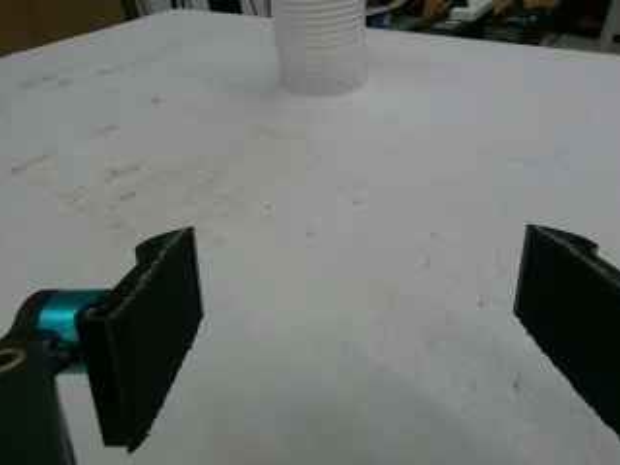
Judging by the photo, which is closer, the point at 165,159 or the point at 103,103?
the point at 165,159

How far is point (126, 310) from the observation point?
67 mm

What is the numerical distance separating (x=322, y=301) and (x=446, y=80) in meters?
0.240

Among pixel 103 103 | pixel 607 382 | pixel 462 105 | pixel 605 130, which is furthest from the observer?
pixel 103 103

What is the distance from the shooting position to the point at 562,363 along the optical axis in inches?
3.28

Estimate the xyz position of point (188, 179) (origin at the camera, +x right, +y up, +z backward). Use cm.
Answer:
(-7.0, 3.1, -24.4)

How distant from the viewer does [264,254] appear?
18.8 cm

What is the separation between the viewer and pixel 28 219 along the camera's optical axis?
0.744ft

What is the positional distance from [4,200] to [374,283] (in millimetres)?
221

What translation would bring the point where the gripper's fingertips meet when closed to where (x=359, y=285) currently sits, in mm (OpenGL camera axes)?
(10, -15, -56)

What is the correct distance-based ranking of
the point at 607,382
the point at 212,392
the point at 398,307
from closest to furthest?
the point at 607,382 → the point at 212,392 → the point at 398,307

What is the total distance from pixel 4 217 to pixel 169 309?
0.669 ft

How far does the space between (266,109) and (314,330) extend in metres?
0.207

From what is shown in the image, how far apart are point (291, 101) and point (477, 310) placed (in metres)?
0.223

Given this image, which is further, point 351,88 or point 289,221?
point 351,88

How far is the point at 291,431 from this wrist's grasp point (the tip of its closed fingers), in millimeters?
57

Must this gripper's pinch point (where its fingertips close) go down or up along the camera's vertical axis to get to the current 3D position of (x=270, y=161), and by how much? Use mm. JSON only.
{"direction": "up", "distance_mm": 49}

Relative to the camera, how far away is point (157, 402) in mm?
77

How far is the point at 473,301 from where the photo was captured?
157 millimetres

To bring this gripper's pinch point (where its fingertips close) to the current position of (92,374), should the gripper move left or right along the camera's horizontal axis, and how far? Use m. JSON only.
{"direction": "left", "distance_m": 0.043}

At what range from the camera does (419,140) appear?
25.6cm

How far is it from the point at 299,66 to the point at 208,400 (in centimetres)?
25.4

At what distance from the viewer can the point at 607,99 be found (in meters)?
0.276

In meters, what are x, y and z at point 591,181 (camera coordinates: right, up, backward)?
(0.141, 0.026, -0.208)

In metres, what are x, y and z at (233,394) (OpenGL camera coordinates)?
(-0.025, -0.052, -0.137)

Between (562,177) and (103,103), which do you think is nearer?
(562,177)

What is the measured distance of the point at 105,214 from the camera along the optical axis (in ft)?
0.736
